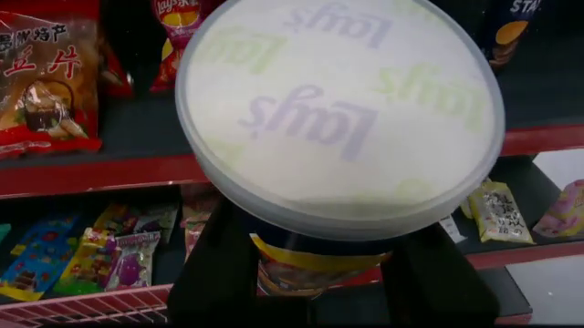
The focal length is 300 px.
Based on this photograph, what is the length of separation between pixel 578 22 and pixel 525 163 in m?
0.437

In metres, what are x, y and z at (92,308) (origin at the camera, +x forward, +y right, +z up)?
(0.501, -0.336, -0.234)

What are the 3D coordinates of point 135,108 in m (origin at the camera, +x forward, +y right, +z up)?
(0.482, -0.253, 0.101)

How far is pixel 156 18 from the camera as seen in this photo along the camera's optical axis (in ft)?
1.595

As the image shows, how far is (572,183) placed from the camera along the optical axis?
2.240 ft

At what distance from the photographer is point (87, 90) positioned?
1.415 ft

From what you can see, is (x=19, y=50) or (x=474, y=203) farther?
(x=474, y=203)

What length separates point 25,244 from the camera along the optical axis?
0.763 meters

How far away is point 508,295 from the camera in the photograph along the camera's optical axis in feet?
3.489

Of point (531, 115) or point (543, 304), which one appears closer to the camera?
point (531, 115)

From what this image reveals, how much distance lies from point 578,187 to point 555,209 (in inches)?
3.02

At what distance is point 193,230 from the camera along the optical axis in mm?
742

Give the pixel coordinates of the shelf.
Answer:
(91, 173)

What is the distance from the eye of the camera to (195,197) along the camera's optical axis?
0.849 meters

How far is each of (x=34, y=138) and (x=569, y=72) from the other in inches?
34.48

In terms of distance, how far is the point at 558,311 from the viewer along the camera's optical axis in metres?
1.116

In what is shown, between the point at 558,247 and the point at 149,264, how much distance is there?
1042 mm

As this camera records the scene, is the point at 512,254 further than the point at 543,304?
No
